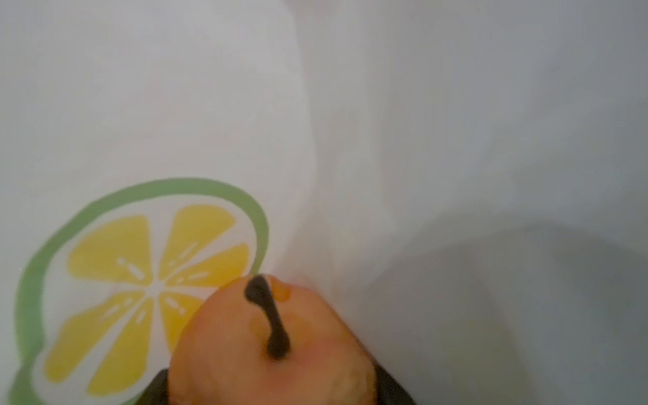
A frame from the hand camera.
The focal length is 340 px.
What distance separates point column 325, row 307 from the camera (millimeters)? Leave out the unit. 86
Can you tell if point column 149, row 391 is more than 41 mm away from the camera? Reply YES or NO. YES
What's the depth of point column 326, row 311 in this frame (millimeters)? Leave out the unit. 85
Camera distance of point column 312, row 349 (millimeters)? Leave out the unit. 76
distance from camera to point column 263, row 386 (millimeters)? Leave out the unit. 70
